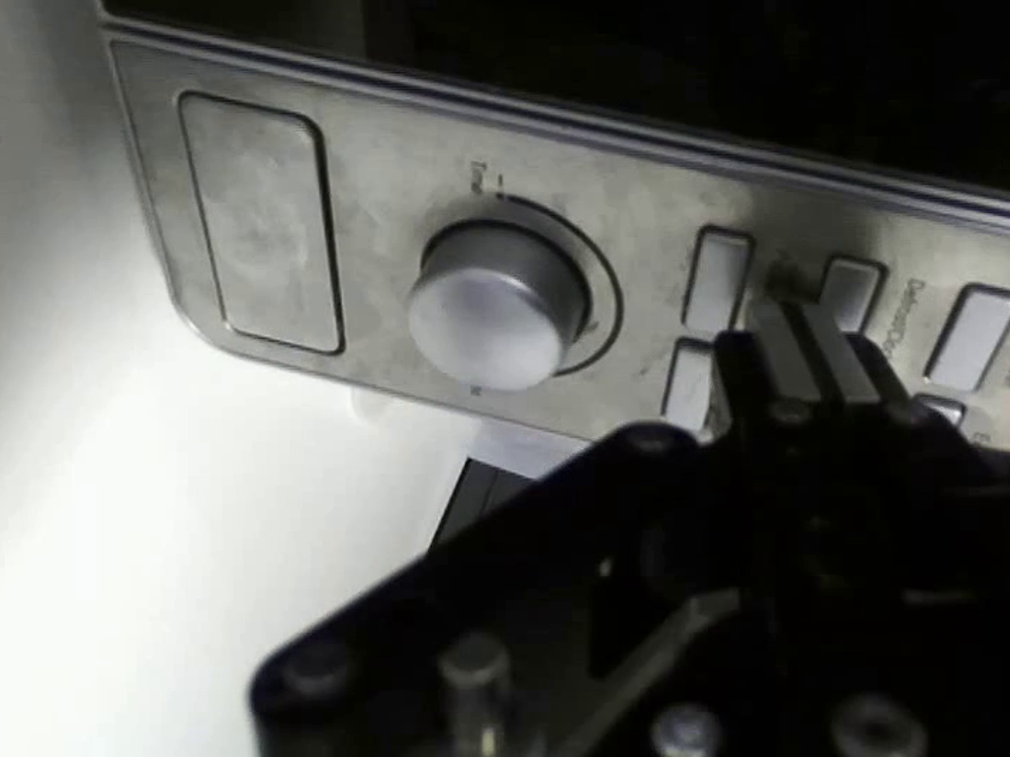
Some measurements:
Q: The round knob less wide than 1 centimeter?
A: no
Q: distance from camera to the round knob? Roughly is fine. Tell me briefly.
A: The estimated depth of the round knob from the camera is 18 centimeters.
